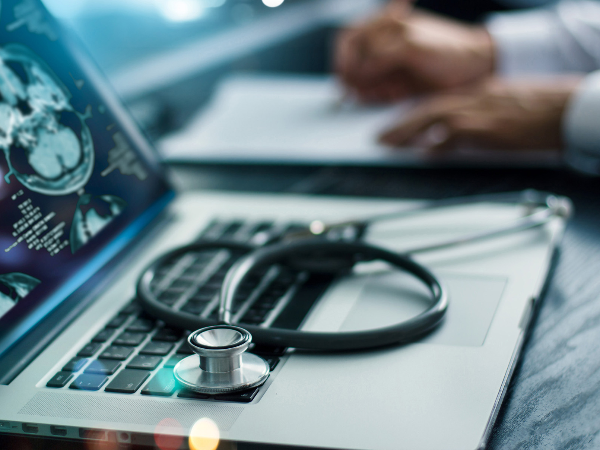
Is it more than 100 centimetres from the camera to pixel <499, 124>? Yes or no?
no
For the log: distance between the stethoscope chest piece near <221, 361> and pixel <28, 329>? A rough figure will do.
about 11 centimetres
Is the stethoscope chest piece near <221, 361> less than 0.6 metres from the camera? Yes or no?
yes
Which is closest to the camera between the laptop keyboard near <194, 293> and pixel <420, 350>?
pixel <420, 350>
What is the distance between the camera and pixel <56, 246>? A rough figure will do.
about 52 centimetres
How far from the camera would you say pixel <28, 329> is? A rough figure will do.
about 48 centimetres
